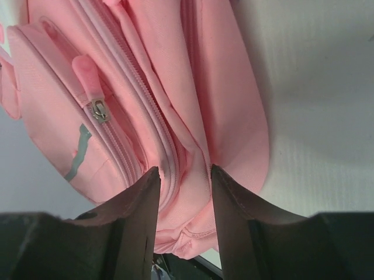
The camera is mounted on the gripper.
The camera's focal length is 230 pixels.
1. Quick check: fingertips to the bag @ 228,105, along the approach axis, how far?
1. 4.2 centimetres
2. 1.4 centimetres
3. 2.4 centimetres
3
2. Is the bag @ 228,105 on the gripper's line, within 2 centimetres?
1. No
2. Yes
1
